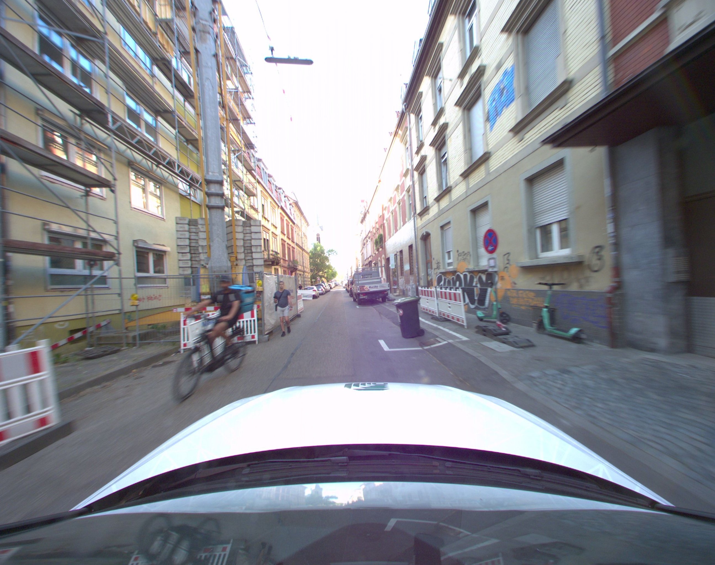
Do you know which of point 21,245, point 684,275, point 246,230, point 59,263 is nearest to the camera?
point 684,275

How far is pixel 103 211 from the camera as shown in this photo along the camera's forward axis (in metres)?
8.23

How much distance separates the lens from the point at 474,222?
983 centimetres

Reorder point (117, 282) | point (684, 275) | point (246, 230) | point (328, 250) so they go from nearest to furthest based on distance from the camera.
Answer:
point (684, 275) → point (117, 282) → point (246, 230) → point (328, 250)

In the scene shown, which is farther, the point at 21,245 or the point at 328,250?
the point at 328,250

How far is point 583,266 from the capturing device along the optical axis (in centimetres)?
532

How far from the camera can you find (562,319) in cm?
573

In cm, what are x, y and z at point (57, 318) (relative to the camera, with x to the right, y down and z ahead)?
(-764, 93, 669)

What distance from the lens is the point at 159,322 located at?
339 inches

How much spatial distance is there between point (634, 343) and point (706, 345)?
0.75 metres

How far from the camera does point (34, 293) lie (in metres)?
6.24

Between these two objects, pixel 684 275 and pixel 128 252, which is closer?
pixel 684 275

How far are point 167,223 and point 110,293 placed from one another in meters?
4.03

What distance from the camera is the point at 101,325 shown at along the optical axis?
7861mm

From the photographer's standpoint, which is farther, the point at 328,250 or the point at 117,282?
the point at 328,250

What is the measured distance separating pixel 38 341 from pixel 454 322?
418 inches

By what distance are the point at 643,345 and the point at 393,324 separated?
6096 mm

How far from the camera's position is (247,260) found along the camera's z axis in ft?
38.4

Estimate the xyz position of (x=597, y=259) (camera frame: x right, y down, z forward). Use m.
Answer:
(4.42, -0.40, 5.04)

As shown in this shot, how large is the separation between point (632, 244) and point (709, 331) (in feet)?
4.96

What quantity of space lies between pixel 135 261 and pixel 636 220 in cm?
1334

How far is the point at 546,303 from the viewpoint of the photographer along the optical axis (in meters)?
6.07

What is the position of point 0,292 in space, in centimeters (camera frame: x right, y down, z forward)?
(-741, 23, 548)
